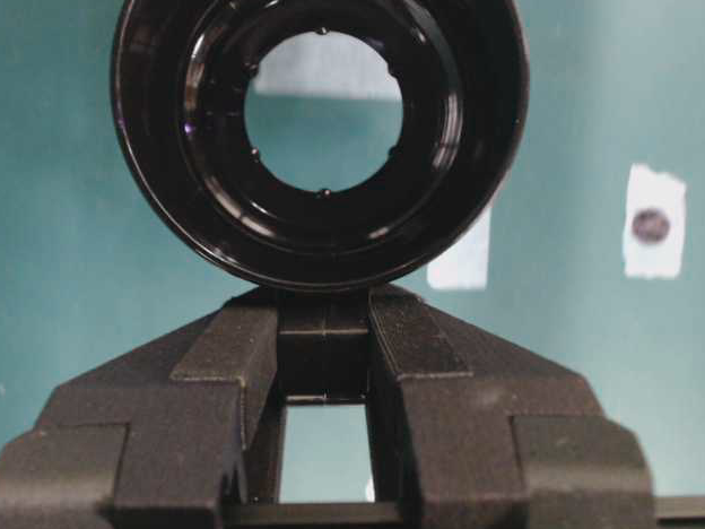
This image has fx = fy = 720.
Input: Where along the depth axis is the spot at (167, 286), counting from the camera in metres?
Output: approximately 0.218m
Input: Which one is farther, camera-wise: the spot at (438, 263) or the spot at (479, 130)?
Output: the spot at (438, 263)
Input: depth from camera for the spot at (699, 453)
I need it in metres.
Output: approximately 0.222m
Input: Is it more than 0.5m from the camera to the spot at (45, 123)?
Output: no
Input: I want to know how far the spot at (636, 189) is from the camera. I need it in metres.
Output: approximately 0.216m
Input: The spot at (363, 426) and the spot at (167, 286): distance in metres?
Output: approximately 0.074m
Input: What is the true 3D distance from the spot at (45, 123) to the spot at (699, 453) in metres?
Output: approximately 0.223m
